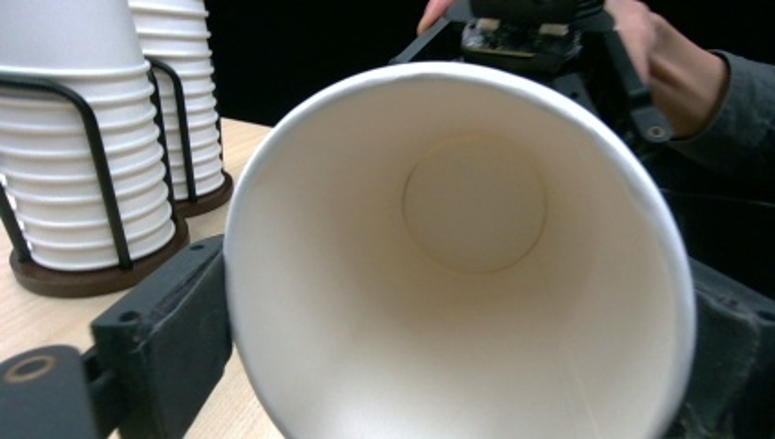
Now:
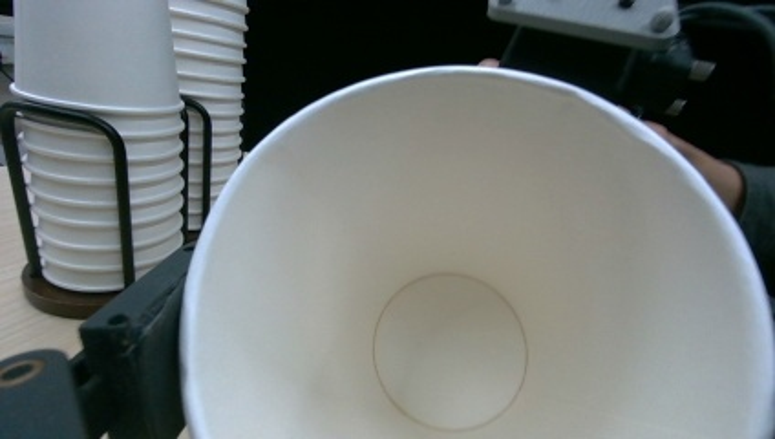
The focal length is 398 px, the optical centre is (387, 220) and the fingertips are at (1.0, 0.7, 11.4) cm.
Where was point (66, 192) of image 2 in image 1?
[40, 169]
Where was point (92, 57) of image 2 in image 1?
[39, 16]
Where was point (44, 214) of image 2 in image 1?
[21, 195]
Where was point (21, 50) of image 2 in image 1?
out of view
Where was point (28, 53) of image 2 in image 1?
out of view
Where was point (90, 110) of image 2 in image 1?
[49, 76]
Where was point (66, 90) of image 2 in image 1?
[19, 56]
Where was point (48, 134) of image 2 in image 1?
[9, 107]
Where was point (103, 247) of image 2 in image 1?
[89, 223]
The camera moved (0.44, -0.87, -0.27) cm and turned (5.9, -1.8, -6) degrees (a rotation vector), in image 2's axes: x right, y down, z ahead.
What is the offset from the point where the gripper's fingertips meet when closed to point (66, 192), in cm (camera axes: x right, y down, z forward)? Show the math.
Match in image 1: (40, 169)
Lens distortion: small
With the camera's turn undone = (40, 169) rotated by (-5.9, 1.8, 6) degrees = (70, 177)
Disparity in y = 177 - 192 = -15 px
Pixels from centre = 177 - 220 = -43 px
Depth = (focal length * move down - pixels from centre * move ahead) / disparity = (398 * (-0.87) - (-43) * (-0.27)) / (-15) = (-346.26 - 11.61) / (-15) = -357.87 / (-15) = 23.9 cm
Right of the camera ≈ -19.5 cm
Down from the camera ≈ -1.6 cm
Offset = (right, down, depth) - fingertips = (-19.5, -1.6, 23.9) - (1.0, 0.7, 11.4) = (-20.5, -2.3, 12.5) cm
Between the fingers? no
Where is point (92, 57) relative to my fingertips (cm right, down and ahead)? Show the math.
Match in image 1: (39, 16)
Lens distortion: small
With the camera's turn undone = (39, 16) rotated by (-5.9, 1.8, 6) degrees = (96, 38)
Disparity in y = 38 - 57 = -19 px
Pixels from centre = 38 - 220 = -182 px
Depth = (focal length * move down - pixels from centre * move ahead) / disparity = (398 * (-0.87) - (-182) * (-0.27)) / (-19) = (-346.26 - 49.14) / (-19) = -395.4 / (-19) = 20.8 cm
Right of the camera ≈ -15.6 cm
Down from the camera ≈ -8.6 cm
Offset = (right, down, depth) - fingertips = (-15.6, -8.6, 20.8) - (1.0, 0.7, 11.4) = (-16.6, -9.3, 9.4) cm
Between the fingers? no
